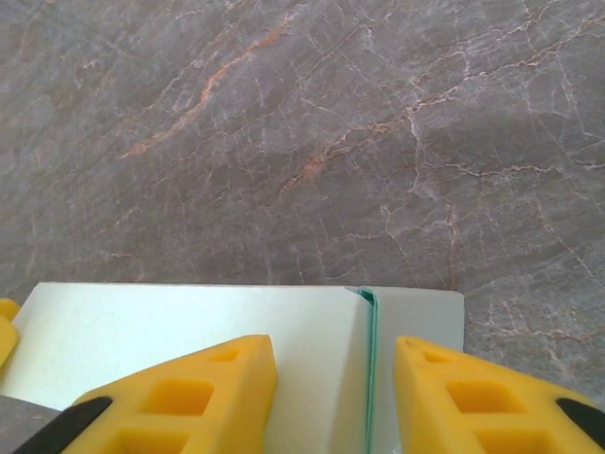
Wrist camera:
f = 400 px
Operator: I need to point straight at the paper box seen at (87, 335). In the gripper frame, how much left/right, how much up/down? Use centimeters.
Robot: left by 8.4 centimeters, down by 2.7 centimeters
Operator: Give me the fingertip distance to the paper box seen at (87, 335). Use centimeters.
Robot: 9.4 centimeters
